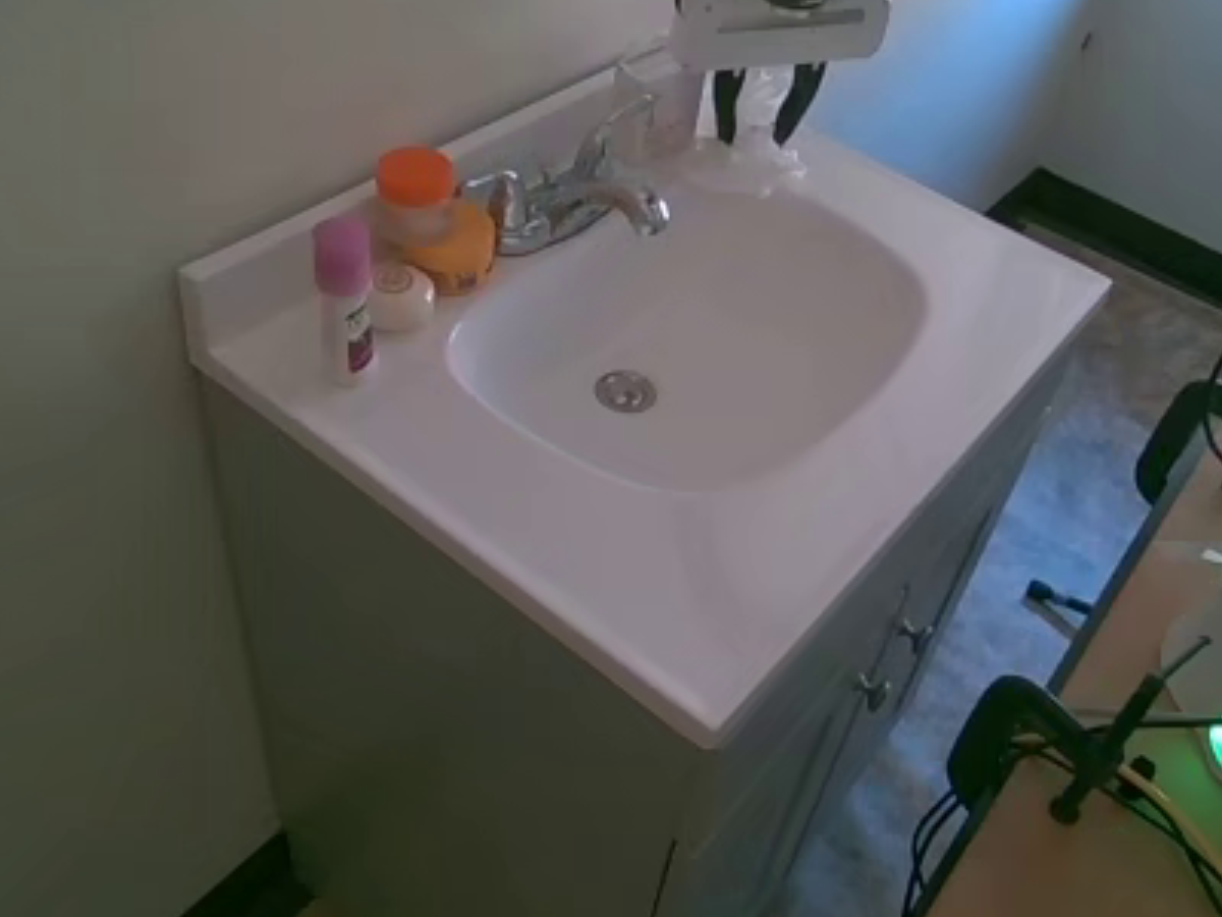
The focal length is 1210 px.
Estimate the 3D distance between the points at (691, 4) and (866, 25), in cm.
17.2
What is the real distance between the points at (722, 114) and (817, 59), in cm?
9.7
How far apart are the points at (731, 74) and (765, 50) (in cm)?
3.7
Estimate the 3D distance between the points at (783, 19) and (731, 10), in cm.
5.4
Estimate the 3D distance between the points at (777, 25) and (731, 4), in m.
0.053
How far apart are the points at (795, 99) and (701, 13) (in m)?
0.153
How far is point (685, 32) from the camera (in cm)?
101.2
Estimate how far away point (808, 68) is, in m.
1.094
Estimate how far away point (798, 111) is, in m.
1.130
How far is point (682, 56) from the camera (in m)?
1.029
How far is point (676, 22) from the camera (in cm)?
102.2
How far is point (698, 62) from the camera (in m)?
1.038
